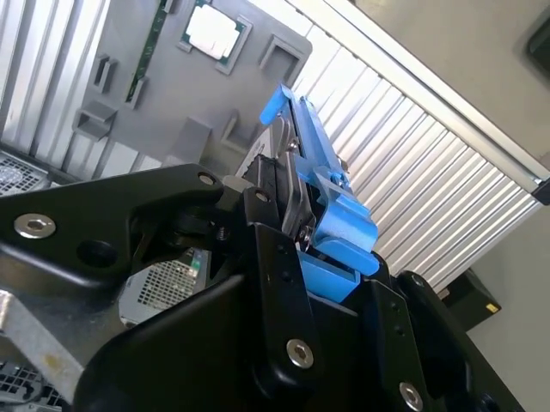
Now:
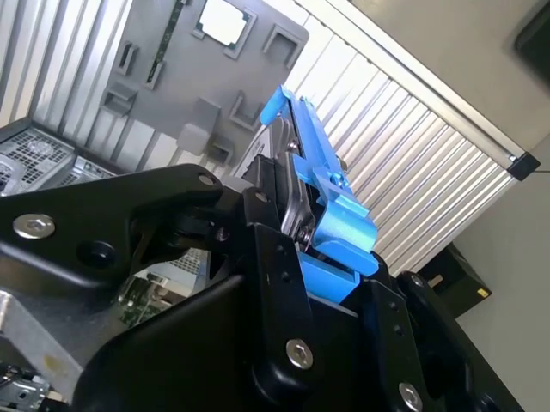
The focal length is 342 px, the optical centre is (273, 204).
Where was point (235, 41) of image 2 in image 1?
[227, 55]
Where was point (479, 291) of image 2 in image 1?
[488, 306]
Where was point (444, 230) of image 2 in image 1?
[460, 258]
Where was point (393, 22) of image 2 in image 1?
[399, 25]
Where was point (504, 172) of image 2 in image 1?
[527, 196]
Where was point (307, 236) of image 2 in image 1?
moved
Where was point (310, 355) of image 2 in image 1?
on the gripper
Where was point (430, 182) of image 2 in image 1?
[446, 207]
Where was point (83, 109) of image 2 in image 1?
[57, 130]
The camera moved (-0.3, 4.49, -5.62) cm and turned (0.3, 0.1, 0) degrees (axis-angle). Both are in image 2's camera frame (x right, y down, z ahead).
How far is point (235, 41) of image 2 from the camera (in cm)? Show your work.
In image 1: (227, 55)
Lens distortion: small
Corrected for the turn = (227, 55) rotated by (-0.3, -0.1, 0) degrees = (226, 57)
Shift in y = 57 − 41 = 16 px
Pixels from centre = 57 − 204 = -147 px
Depth = (focal length × move down − pixels from centre × move ahead) / shift = (342 × 4.49 − (-147) × (-5.62)) / 16 = (1535.58 − 826.14) / 16 = 709.44 / 16 = 44.3 cm
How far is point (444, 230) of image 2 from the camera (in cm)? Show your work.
In image 1: (460, 258)
Lens distortion: small
Corrected for the turn = (460, 258) rotated by (-0.3, -0.1, 0) degrees = (459, 260)
Shift in y = 260 − 230 = 30 px
Pixels from centre = 260 − 204 = 56 px
Depth = (focal length × move down − pixels from centre × move ahead) / shift = (342 × 4.49 − 56 × (-5.62)) / 30 = (1535.58 − (-314.72)) / 30 = 1850.3 / 30 = 61.7 cm
